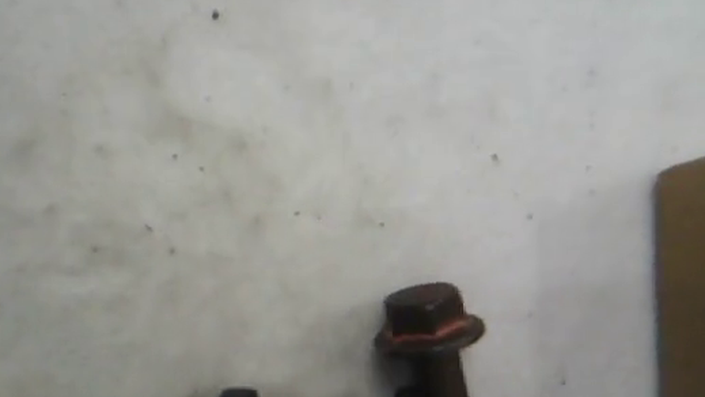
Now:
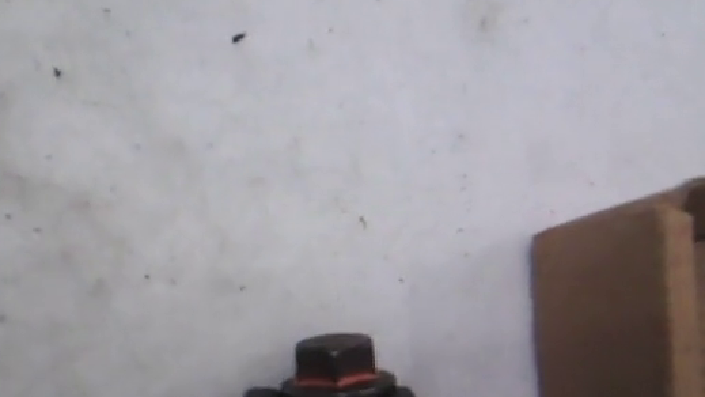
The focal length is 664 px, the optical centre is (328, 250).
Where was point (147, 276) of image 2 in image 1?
[296, 213]
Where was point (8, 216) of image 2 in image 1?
[173, 155]
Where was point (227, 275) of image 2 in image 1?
[369, 212]
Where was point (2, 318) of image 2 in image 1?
[171, 251]
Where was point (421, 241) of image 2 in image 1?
[550, 180]
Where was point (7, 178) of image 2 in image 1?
[171, 119]
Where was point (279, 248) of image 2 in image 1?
[416, 186]
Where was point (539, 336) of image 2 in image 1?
[660, 273]
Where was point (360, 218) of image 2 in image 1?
[493, 155]
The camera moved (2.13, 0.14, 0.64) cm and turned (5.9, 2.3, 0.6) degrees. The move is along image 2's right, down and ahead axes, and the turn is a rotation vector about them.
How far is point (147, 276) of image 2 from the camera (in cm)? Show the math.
Match in image 1: (296, 213)
Lens distortion: small
Corrected for the turn = (296, 213) rotated by (-5.9, -2.3, -0.6) degrees = (269, 282)
Disparity in x = 269 - 147 = 122 px
Pixels from centre = 269 - 328 = -59 px
Depth = (focal length * move right - pixels from centre * move ahead) / disparity = (664 * 2.13 - (-59) * 0.64) / 122 = (1414.32 - (-37.76)) / 122 = 1452.08 / 122 = 11.9 cm
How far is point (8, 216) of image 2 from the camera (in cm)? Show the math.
Match in image 1: (173, 155)
Lens distortion: small
Corrected for the turn = (173, 155) rotated by (-5.9, -2.3, -0.6) degrees = (146, 225)
Disparity in x = 146 - 8 = 138 px
Pixels from centre = 146 - 328 = -182 px
Depth = (focal length * move right - pixels from centre * move ahead) / disparity = (664 * 2.13 - (-182) * 0.64) / 138 = (1414.32 - (-116.48)) / 138 = 1530.8 / 138 = 11.1 cm
